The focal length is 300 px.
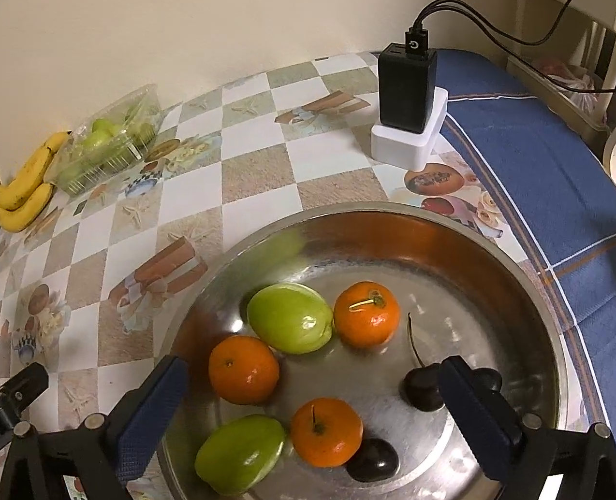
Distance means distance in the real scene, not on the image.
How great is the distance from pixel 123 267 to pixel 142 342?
0.268ft

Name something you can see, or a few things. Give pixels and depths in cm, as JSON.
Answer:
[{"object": "steel bowl", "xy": [507, 295], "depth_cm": 14.5}, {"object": "white block", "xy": [401, 146], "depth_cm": 22.2}]

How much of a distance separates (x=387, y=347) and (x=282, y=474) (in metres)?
0.10

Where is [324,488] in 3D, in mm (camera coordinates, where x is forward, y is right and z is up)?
(126, 9, -133)

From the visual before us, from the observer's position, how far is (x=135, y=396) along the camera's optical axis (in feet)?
0.23

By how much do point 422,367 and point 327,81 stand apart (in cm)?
33.8

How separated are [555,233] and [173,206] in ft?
1.12

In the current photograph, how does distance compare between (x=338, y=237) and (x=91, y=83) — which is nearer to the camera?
(x=338, y=237)

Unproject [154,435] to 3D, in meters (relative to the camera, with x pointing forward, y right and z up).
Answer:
(0.068, -0.048, -0.055)

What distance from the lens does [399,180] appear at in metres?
0.23

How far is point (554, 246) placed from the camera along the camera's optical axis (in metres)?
0.18

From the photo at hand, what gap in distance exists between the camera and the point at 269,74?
36.6 cm

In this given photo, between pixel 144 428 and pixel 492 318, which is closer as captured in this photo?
pixel 144 428

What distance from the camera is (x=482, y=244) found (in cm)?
15.5

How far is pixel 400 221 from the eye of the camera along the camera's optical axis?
0.585 ft

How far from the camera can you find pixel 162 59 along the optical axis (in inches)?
12.87

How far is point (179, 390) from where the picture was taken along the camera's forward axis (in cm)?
9.0

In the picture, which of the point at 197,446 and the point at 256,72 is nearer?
the point at 197,446
